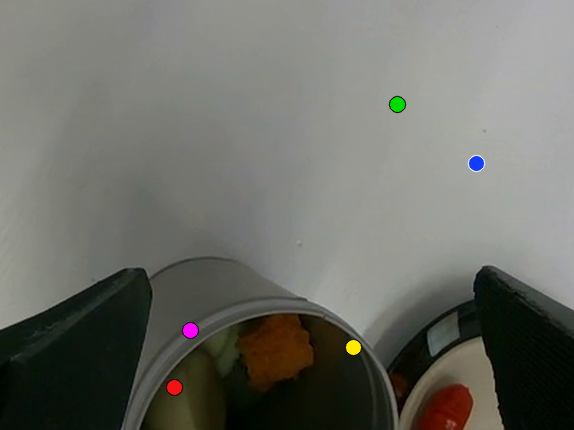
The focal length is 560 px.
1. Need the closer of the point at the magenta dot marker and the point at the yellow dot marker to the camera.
The point at the magenta dot marker
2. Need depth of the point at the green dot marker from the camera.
Roughly 383mm
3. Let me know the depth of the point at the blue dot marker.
Roughly 404mm
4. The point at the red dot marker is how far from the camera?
Roughly 270mm
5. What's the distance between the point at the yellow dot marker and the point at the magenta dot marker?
Roughly 76mm
